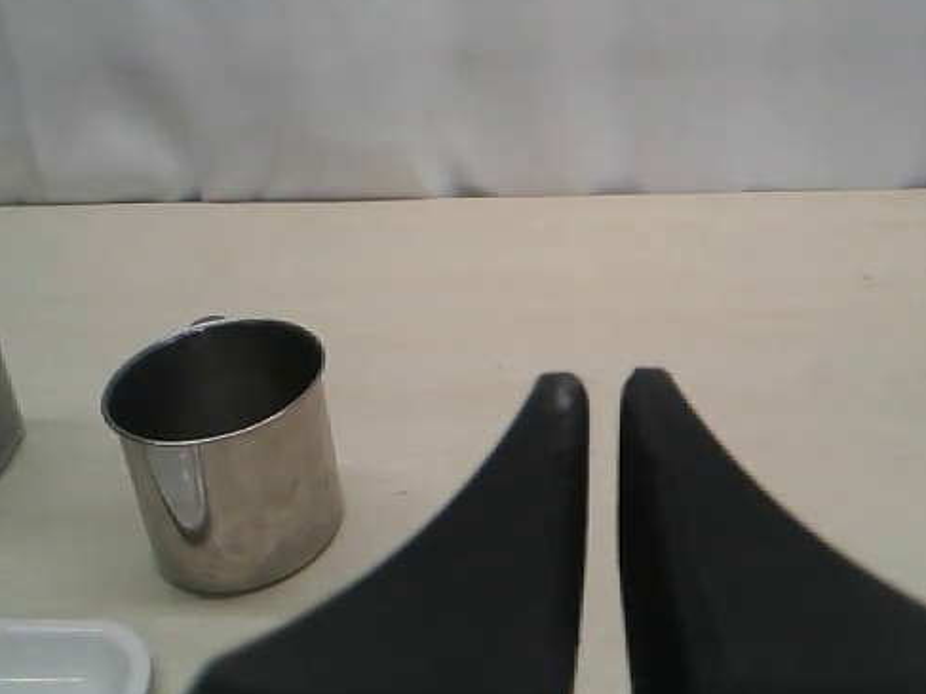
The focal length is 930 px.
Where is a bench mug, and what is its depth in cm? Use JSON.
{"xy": [225, 451], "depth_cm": 34.3}
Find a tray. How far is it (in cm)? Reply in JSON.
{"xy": [52, 670], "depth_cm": 34.4}
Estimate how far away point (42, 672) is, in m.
0.34
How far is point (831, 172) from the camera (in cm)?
72.7
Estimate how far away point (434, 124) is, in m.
0.70
